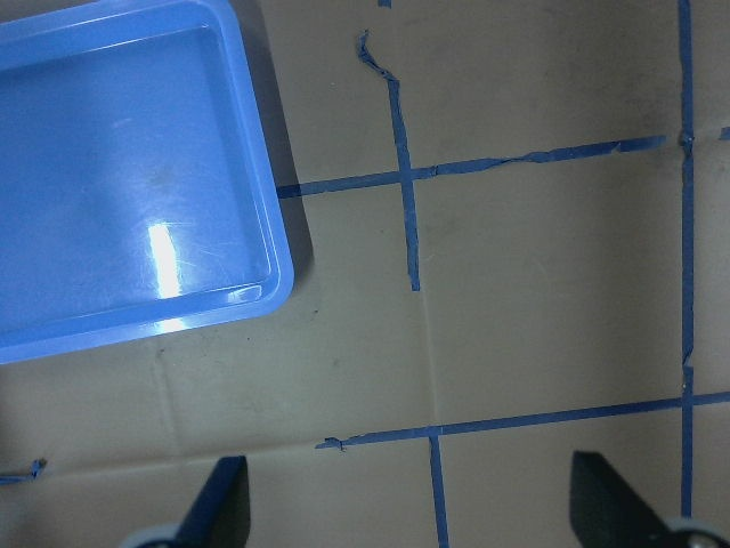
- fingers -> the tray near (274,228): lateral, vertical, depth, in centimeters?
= left by 9 / up by 6 / forward by 28
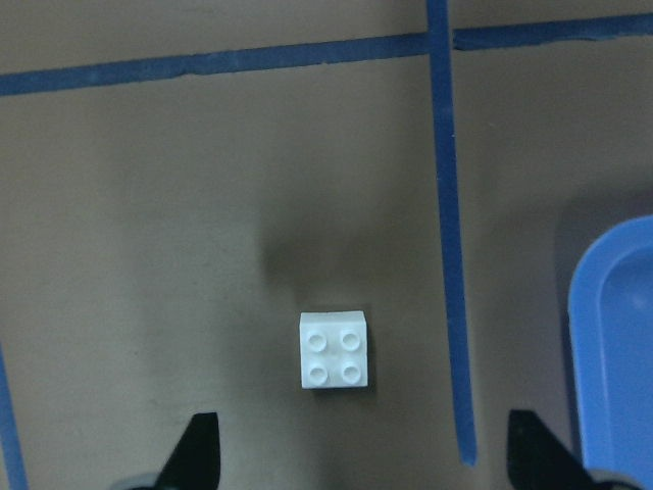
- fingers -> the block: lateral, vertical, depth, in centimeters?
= left by 1 / up by 0 / forward by 7
